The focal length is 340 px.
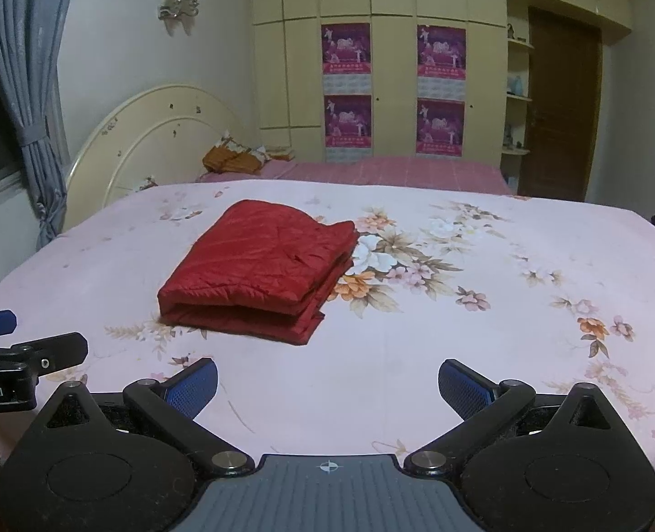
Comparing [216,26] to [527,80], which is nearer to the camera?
[216,26]

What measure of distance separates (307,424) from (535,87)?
3363 millimetres

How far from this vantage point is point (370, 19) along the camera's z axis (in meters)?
2.12

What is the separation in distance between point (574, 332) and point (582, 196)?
339.3 centimetres

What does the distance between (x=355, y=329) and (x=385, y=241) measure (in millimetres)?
260

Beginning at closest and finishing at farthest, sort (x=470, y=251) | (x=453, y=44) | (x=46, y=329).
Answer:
(x=46, y=329) → (x=470, y=251) → (x=453, y=44)

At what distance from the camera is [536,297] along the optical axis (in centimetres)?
47.5

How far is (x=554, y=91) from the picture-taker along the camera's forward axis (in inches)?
93.30

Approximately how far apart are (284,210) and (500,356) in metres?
0.42

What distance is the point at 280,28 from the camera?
225.1cm

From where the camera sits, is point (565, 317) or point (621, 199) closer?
point (565, 317)

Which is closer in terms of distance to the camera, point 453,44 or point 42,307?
point 42,307

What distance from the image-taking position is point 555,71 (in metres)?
2.27

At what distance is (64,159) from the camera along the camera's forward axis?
1034 mm

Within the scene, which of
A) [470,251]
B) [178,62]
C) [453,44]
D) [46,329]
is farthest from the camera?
[453,44]

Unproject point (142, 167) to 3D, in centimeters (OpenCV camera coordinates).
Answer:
(-89.8, -48.7, 144.8)

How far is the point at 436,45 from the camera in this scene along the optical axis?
2135mm

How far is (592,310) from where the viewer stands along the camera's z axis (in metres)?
0.43

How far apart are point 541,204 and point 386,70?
2035 mm

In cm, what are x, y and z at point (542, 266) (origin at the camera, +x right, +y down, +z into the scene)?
(40.1, -0.3, 55.2)

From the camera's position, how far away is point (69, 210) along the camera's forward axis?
1.06m

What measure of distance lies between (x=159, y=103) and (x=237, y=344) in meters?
1.62

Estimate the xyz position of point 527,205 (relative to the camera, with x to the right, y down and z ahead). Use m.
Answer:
(0.529, -0.166, 0.793)
